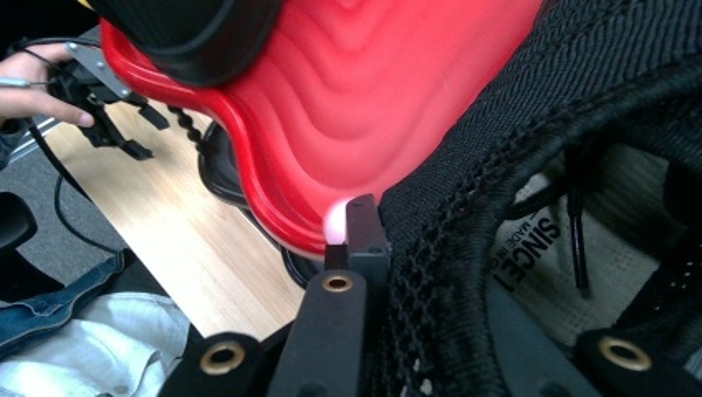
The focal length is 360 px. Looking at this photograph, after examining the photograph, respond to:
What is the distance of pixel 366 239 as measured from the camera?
0.091 m

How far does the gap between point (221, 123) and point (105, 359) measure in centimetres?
40.3

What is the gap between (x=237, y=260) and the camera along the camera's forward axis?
1.700ft

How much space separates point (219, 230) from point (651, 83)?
532 millimetres

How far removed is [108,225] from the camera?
1159 millimetres

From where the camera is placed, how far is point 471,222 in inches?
3.04

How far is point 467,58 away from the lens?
7.42 inches

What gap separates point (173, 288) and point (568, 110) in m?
0.534

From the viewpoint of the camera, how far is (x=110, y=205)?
21.24 inches

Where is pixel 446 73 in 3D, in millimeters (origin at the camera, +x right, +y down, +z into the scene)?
(52, -67, 194)

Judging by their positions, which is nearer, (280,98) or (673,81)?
(673,81)

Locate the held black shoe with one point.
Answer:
(530,207)

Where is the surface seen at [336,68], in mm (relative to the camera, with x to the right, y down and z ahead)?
(-8, -81, 225)

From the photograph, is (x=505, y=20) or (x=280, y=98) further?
(x=280, y=98)

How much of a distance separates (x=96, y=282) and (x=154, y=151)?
0.240 meters

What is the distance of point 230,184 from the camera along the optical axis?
0.451m

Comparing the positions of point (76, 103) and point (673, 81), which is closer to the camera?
point (673, 81)

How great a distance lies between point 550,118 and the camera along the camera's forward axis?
0.263 feet
